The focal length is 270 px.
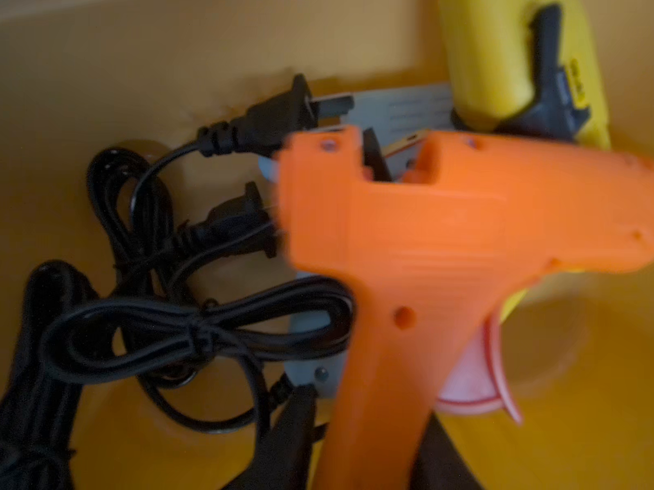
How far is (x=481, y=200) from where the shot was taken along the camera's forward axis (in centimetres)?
6.2

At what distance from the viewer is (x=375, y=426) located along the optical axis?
62 millimetres

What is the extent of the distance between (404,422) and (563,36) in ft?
0.34

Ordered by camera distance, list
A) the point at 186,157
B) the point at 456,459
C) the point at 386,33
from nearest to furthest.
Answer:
1. the point at 456,459
2. the point at 386,33
3. the point at 186,157

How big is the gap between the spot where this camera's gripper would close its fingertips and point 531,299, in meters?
0.10

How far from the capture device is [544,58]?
0.07 meters

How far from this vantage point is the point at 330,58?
0.11m

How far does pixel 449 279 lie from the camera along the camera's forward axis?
2.46 inches

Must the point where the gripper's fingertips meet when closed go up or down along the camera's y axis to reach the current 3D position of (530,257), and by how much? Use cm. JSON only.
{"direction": "up", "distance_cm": 4.7}

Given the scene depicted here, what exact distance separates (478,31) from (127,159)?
14.4 centimetres

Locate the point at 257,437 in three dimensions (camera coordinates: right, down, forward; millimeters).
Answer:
(-24, 64, 101)

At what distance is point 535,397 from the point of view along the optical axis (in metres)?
0.13

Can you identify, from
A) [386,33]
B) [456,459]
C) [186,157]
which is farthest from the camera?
[186,157]

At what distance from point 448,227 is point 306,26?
0.312 ft

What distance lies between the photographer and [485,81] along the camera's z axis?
74 mm

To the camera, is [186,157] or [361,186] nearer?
[361,186]

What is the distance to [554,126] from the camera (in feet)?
0.24

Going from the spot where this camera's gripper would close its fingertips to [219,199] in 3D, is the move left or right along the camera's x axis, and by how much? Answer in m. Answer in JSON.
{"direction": "left", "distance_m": 0.058}

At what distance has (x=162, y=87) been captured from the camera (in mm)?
122

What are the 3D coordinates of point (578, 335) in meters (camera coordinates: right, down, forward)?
(0.127, 0.043, 0.127)

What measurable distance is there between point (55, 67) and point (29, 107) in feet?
0.07

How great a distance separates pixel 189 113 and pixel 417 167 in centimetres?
10.8

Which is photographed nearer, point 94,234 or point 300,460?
point 300,460

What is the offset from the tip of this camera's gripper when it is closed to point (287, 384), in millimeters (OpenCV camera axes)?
(-26, 6, 25)

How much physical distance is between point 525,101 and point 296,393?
0.349 feet

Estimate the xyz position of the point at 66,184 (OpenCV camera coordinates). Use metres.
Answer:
(-0.119, -0.026, 0.138)

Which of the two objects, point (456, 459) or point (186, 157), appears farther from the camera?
point (186, 157)
